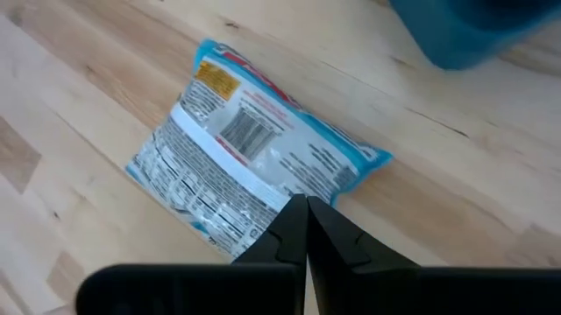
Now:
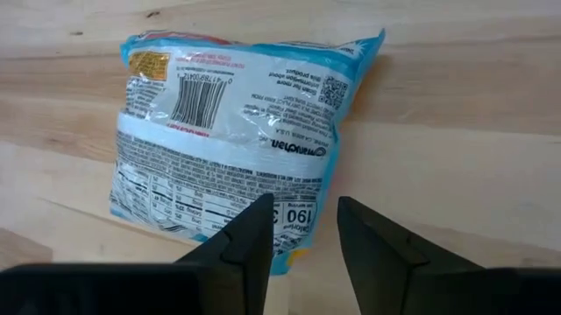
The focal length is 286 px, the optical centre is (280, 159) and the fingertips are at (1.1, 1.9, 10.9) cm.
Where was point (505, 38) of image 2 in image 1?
[462, 197]
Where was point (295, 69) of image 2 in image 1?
[328, 150]
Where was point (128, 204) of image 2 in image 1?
[151, 175]
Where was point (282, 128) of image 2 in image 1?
[301, 186]
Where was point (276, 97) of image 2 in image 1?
[307, 164]
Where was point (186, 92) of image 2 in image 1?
[241, 121]
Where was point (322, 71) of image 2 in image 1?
[344, 160]
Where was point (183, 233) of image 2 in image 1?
[187, 217]
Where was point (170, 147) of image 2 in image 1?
[213, 157]
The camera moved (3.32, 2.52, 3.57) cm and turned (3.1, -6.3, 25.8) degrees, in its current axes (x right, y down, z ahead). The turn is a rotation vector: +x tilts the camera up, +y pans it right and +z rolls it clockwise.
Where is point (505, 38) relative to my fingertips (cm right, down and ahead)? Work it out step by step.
Match in image 1: (462, 197)
Lens distortion: small
Without the rotation = (462, 197) rotated by (-3.1, 6.3, -25.8) degrees = (511, 118)
Shift in y = 118 − 38 = 80 px
Pixels from centre = 118 − 159 = -41 px
Depth = (focal length × move down − pixels from centre × move ahead) ÷ shift = (286 × 2.52 − (-41) × 3.57) ÷ 80 = (720.72 − (-146.37)) ÷ 80 = 867.09 ÷ 80 = 10.8 cm
Right of the camera ≈ 8.6 cm
Down from the camera ≈ -4.7 cm
Offset = (right, down, depth) − fingertips = (8.6, -4.7, 10.8) − (1.1, 1.9, 10.9) = (7.5, -6.6, -0.1) cm
Between the fingers? no
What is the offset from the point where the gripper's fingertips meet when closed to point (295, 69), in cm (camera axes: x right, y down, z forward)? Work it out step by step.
Match in image 1: (328, 150)
Lens distortion: small
Without the rotation = (328, 150) rotated by (-3.1, 6.3, -25.8) degrees = (354, 137)
Shift in y = 137 − 69 = 68 px
Pixels from centre = 137 − 159 = -22 px
Depth = (focal length × move down − pixels from centre × move ahead) ÷ shift = (286 × 2.52 − (-22) × 3.57) ÷ 68 = (720.72 − (-78.54)) ÷ 68 = 799.26 ÷ 68 = 11.8 cm
Right of the camera = (x − centre x) × depth ÷ focal length = (295 − 280) × 11.8 ÷ 286 = 0.6 cm
Down from the camera = (y − centre y) × depth ÷ focal length = (69 − 159) × 11.8 ÷ 286 = -3.7 cm
Offset = (right, down, depth) − fingertips = (0.6, -3.7, 11.8) − (1.1, 1.9, 10.9) = (-0.5, -5.6, 0.9) cm
Between the fingers? no
